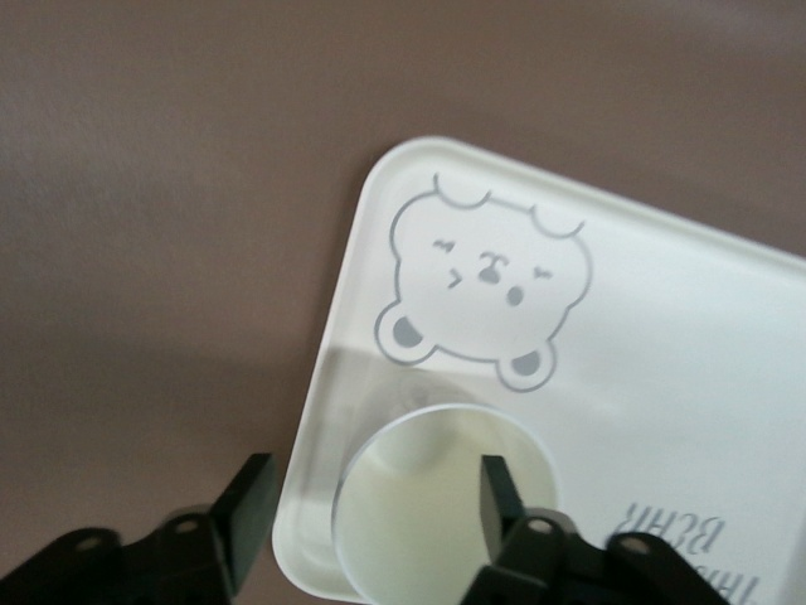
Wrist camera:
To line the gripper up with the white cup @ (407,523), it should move 1.0 centimeters right and 3.0 centimeters down.
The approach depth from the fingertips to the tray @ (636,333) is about 8.8 centimeters.
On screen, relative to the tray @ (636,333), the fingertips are lower.
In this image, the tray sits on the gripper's right.
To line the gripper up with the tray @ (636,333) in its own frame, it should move 12.7 centimeters right and 4.2 centimeters up.
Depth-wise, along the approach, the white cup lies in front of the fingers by 3.4 centimeters.
